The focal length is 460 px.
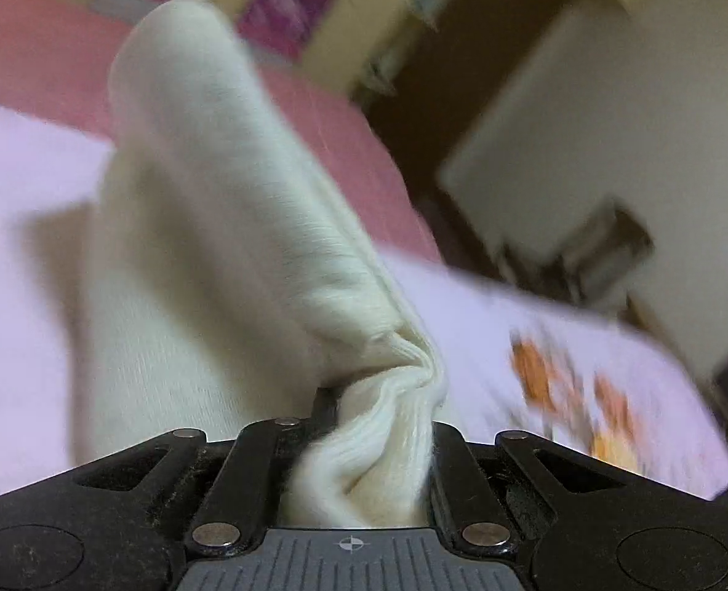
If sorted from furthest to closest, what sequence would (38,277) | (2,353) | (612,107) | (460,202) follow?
(460,202), (612,107), (38,277), (2,353)

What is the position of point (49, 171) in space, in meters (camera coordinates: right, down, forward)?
(-0.210, -0.083, 0.251)

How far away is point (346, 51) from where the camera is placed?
2157 millimetres

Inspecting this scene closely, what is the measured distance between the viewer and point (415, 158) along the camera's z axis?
324.4 cm

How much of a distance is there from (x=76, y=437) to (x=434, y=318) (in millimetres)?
322

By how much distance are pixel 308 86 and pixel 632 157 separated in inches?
70.48

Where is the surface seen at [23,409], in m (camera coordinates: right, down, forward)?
(-0.146, 0.050, 0.155)

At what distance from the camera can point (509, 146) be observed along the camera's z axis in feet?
9.85

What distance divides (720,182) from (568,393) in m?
2.12

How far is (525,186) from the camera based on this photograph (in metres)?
2.84

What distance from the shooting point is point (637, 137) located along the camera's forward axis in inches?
86.27

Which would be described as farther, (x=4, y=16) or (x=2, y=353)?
(x=4, y=16)

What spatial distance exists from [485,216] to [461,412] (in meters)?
2.90

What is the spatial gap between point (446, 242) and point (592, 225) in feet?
3.11

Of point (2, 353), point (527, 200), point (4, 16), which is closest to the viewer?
point (2, 353)

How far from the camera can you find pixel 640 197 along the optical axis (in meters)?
2.15

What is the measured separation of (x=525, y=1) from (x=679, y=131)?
1.34 meters

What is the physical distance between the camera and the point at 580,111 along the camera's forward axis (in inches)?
99.86

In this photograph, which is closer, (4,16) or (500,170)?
(4,16)

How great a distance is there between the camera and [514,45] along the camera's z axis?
2.74 metres

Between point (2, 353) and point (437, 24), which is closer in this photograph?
point (2, 353)

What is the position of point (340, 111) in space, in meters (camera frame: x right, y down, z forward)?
(-0.093, -0.732, 1.750)

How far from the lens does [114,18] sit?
1.65m
